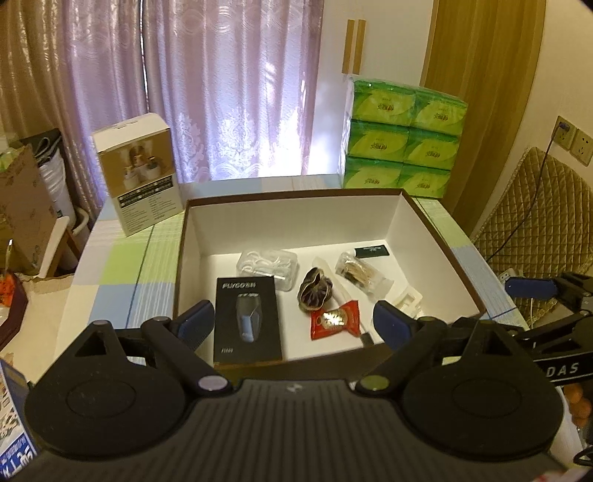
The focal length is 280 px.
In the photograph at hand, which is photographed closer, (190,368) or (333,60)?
(190,368)

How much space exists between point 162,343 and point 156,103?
1.355 m

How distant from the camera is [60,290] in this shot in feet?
2.089

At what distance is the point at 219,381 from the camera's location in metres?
0.060

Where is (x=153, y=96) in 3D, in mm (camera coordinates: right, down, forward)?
(-660, -660, 1056)

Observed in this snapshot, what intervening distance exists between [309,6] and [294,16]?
93 mm

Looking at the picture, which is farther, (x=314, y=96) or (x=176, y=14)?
(x=314, y=96)

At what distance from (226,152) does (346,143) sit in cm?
101.0

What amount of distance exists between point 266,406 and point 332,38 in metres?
1.274

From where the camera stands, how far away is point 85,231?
4.050ft

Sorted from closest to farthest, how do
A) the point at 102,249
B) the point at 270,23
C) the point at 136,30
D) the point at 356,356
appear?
the point at 356,356, the point at 102,249, the point at 136,30, the point at 270,23

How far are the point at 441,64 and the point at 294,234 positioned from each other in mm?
559

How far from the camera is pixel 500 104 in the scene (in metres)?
0.620

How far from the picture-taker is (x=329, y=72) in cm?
112.8

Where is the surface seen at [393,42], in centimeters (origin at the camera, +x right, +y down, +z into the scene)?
(28.1, -55.2, 60.3)

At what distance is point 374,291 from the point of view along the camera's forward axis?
409 mm

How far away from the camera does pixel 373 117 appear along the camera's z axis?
50.5cm

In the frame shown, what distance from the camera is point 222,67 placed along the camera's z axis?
109.9 cm

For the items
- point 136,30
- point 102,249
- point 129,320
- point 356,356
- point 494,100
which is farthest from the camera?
point 136,30

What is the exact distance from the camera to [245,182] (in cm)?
62.8

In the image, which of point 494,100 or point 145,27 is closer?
point 494,100

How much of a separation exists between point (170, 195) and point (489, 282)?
2.100 ft

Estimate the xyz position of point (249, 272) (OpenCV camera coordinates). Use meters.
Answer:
(-0.066, 0.053, 0.404)
